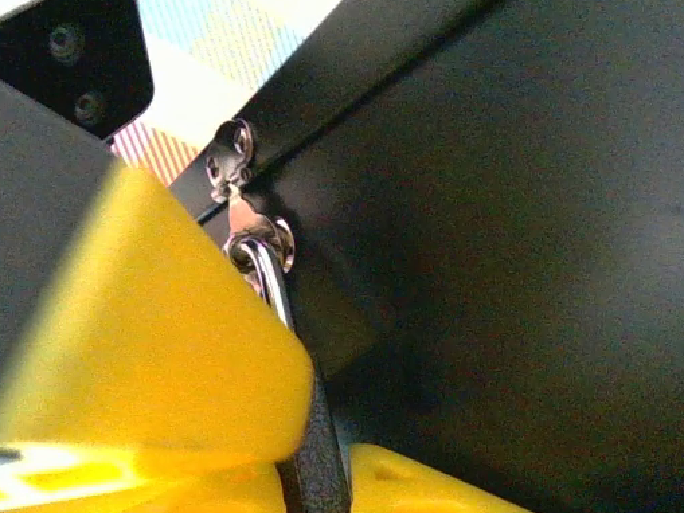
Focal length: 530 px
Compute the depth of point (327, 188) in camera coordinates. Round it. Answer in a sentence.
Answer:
The depth is 10 cm.
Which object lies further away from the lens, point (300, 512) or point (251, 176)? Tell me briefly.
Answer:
Probably point (251, 176).
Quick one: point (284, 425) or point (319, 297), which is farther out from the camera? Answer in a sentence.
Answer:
Point (319, 297) is deeper.
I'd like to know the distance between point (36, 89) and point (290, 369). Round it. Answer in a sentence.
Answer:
They're about 9 cm apart.
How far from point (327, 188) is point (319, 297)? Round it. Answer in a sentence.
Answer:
It's about 2 cm.
